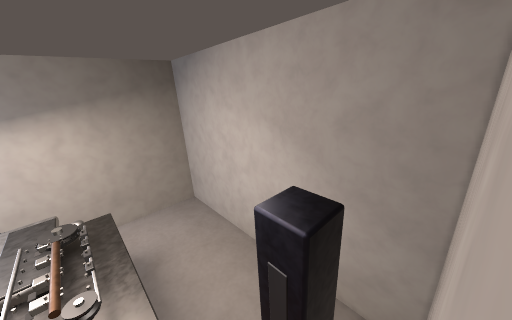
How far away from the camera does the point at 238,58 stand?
2.324 m

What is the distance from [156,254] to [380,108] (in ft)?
10.445

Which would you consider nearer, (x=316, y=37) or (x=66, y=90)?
(x=316, y=37)

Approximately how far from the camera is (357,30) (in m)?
1.396

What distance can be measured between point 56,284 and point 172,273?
4.546 feet

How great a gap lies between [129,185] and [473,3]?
4.282 m

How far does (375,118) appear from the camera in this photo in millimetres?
1456

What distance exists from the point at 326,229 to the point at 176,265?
2.691 meters

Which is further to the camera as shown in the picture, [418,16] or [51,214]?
[51,214]

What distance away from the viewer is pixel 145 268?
2.698 meters

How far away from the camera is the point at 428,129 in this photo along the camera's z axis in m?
1.257

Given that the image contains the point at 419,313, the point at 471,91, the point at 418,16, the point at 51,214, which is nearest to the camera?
the point at 471,91

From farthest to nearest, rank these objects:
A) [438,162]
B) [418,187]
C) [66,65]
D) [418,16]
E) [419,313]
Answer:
[66,65] > [419,313] > [418,187] > [438,162] > [418,16]

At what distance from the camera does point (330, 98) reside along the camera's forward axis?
165.9 centimetres

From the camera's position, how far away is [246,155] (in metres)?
2.694

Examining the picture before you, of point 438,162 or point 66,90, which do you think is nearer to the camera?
point 438,162

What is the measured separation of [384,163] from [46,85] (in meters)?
3.915

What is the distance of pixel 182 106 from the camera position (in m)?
3.732

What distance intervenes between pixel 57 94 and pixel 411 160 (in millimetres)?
3992

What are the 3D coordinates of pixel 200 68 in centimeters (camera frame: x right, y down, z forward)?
(-79.0, -130.3, 295.8)

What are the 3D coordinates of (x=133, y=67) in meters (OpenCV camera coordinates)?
(-1.914, -1.445, 3.246)

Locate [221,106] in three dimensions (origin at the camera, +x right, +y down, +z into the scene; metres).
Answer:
(-0.468, -0.726, 2.821)

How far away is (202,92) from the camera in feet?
10.144
